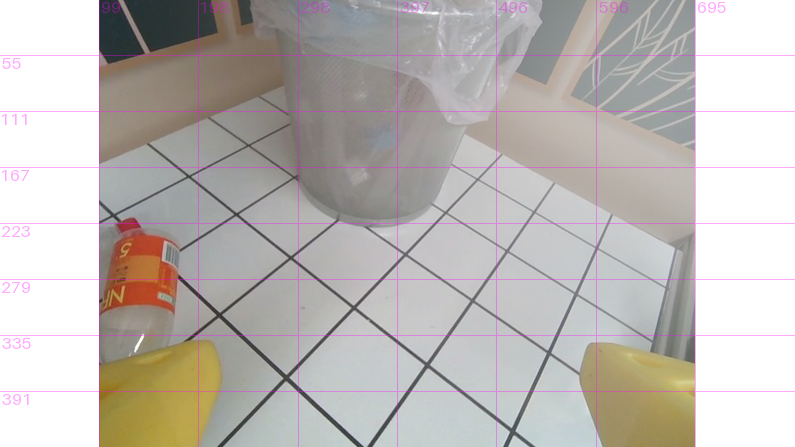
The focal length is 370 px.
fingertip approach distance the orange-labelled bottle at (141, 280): 0.206 meters.
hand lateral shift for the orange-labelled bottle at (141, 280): 0.235 meters left.
